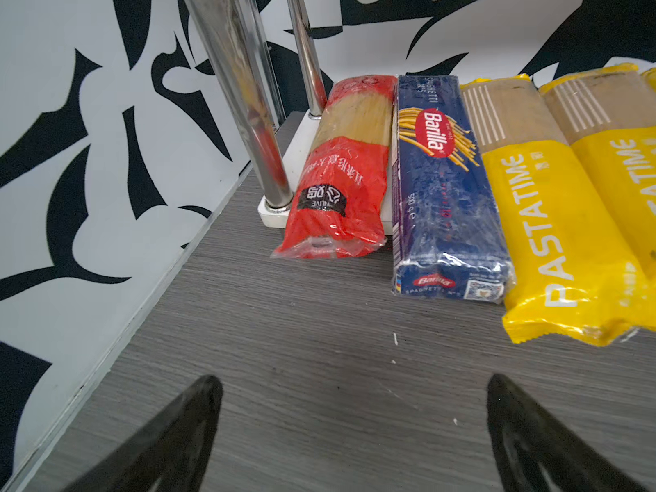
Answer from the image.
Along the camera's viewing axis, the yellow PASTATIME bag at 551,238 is 16.3 cm out.
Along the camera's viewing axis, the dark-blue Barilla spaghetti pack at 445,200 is 17.9 cm out.
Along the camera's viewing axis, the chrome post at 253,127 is 20.8 cm out.
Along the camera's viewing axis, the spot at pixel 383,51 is 44.0 cm out.
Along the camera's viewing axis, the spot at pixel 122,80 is 31.5 cm out.
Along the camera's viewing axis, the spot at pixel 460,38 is 39.7 cm out.
